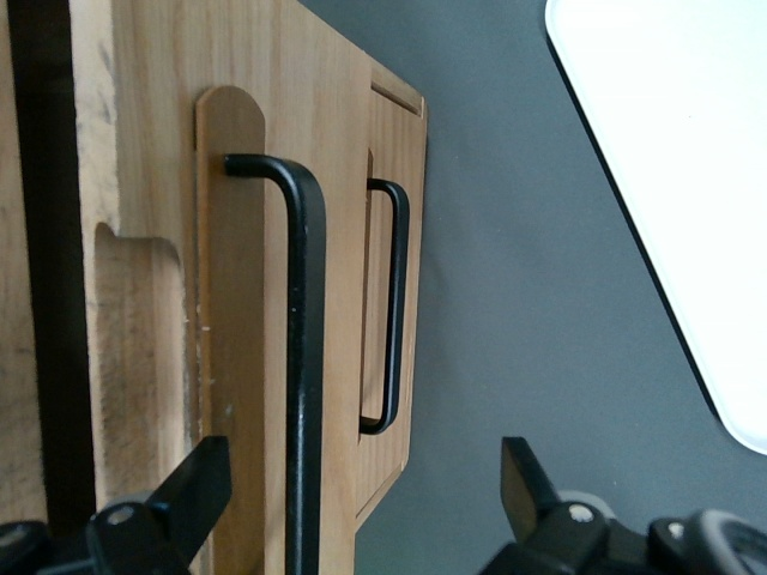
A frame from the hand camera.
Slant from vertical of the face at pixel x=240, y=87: 0°
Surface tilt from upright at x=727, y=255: 88°
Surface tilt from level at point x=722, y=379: 0°
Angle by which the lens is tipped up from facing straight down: 26°
